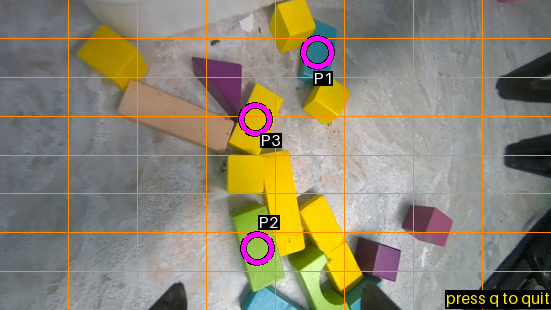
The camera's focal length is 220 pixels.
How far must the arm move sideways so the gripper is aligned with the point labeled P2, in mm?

13 millimetres left

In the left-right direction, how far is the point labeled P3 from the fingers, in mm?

16 millimetres left

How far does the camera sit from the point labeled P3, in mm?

Approximately 201 millimetres

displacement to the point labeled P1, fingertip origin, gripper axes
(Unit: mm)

46 millimetres right, 86 millimetres up and 188 millimetres forward

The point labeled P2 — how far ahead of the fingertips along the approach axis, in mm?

Approximately 70 millimetres

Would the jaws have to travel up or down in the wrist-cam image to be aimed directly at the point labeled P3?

Up

